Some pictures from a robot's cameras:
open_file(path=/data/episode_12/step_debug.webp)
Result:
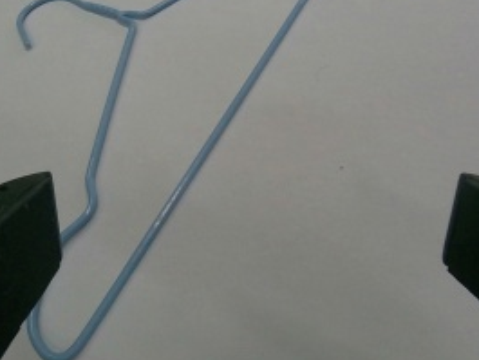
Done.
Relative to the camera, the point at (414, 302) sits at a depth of 6.5 in.
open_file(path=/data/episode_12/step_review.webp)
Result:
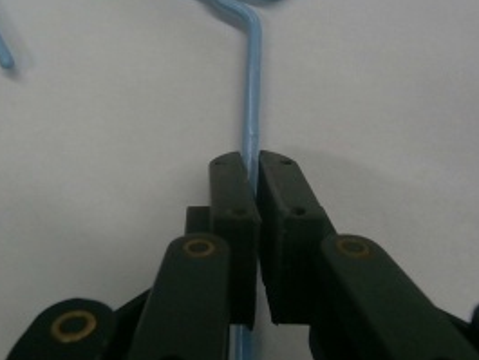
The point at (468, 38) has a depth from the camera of 4.8 in.
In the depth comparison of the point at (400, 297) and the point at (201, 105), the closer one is the point at (400, 297).
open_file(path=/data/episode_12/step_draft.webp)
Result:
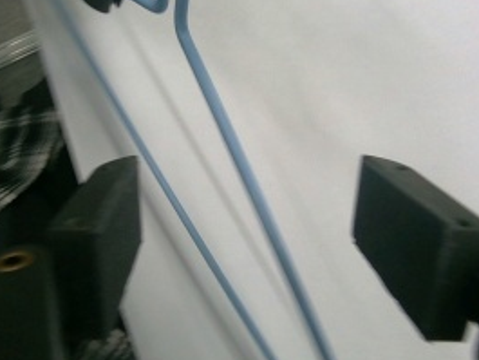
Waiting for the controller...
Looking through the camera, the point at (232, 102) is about 11.1 in away.
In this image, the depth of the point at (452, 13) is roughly 11.6 in.
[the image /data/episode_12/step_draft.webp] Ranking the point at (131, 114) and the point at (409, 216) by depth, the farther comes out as the point at (131, 114).
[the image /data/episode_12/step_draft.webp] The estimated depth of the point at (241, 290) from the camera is 9.1 in.
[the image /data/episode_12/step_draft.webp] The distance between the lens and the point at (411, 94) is 10.7 in.
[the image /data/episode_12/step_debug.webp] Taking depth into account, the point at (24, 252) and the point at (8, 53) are 10.1 in apart.
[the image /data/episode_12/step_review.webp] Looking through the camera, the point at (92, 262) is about 4.4 in away.
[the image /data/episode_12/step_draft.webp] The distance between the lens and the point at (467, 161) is 9.9 in.
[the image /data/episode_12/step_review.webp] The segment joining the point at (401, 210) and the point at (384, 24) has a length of 2.3 in.
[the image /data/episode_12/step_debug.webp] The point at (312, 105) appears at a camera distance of 8.7 in.
